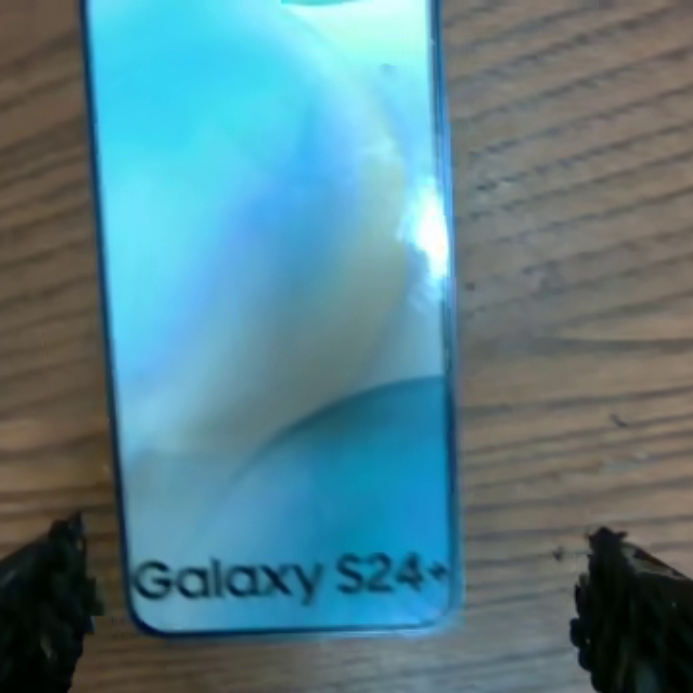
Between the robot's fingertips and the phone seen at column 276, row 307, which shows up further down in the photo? The robot's fingertips
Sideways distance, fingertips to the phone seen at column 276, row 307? Left: 0.013 m
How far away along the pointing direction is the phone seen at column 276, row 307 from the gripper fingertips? Roughly 0.050 m
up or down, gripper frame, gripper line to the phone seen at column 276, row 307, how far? Up: 0.023 m
